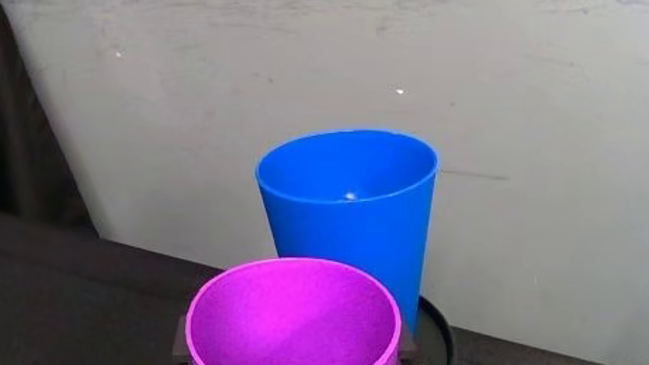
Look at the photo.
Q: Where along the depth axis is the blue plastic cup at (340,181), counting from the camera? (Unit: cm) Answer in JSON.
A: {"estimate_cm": 22.5}
